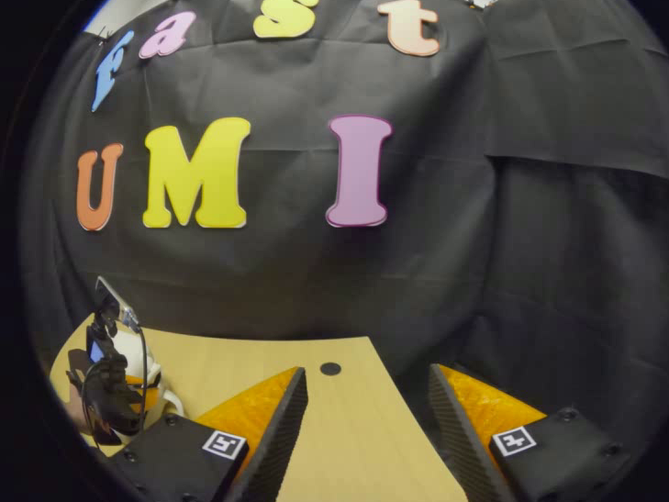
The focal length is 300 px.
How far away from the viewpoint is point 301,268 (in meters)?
0.790

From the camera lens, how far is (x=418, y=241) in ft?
2.760

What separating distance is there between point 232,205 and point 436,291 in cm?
65.7

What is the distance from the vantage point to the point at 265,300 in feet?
2.631

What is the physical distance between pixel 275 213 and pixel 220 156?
0.227 meters

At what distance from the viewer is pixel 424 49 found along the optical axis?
0.708m

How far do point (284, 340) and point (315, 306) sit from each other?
163 mm

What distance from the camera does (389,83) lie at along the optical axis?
714 millimetres

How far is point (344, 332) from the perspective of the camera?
33.95 inches

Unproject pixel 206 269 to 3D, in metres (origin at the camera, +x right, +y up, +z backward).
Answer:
(-0.345, -0.052, -0.762)

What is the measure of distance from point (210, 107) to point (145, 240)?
17.84 inches

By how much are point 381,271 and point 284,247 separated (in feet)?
0.916

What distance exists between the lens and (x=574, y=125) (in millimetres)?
546

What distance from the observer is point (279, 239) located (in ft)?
2.493

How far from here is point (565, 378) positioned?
60.3 centimetres

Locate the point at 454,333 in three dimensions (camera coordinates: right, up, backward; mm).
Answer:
(419, -325, -958)

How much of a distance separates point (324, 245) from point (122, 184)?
65.0 centimetres

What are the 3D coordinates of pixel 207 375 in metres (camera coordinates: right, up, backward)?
(-0.324, -0.347, -0.645)
